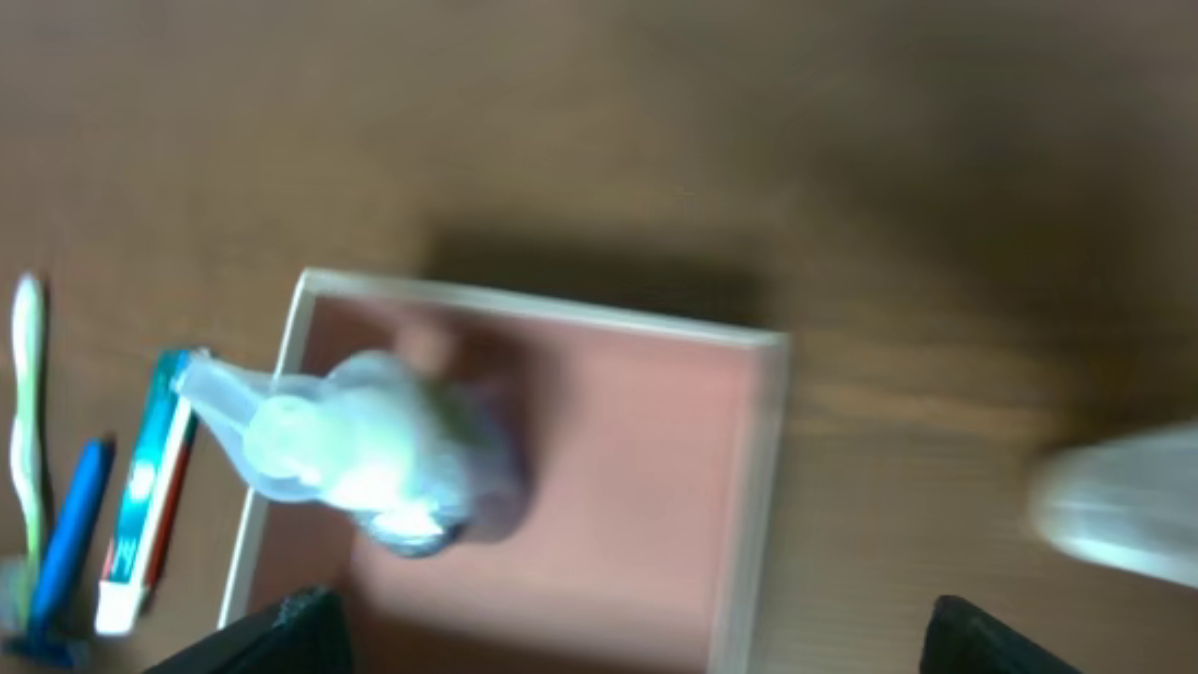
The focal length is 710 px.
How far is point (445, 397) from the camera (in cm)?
29.5
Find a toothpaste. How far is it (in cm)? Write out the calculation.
Pixel: (165, 427)
Edges: (114, 636), (187, 352)
Size in the image = √((187 − 114)² + (636 − 352)²) = 293 px
True size ≈ 14.8 cm
Distance from the camera = focal length × true size / size in the image = 710 × 14.8 / 293 = 35.9 cm
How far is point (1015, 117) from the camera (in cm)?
35.6
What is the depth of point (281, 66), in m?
0.409
